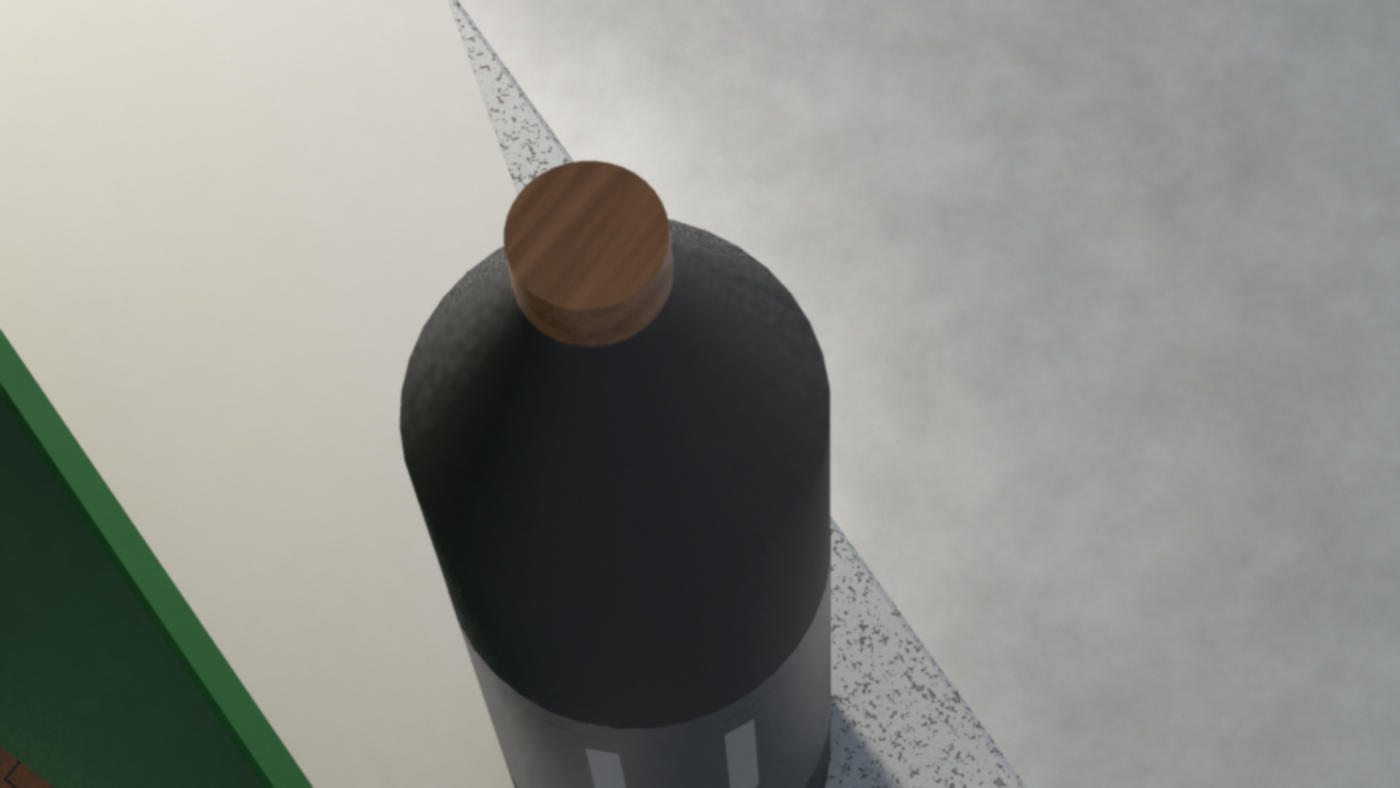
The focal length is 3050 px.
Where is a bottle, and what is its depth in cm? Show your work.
Pixel: (630, 495)
Edge pixels: (409, 474), (830, 474)
Size in the image = 830 - 409 = 421 px
Real size ~ 8.5 cm
Distance = focal length * real size / size in the image = 3050 * 8.5 / 421 = 61.6 cm
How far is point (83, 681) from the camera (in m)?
0.84
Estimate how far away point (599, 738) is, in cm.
68.4
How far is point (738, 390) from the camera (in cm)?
58.8
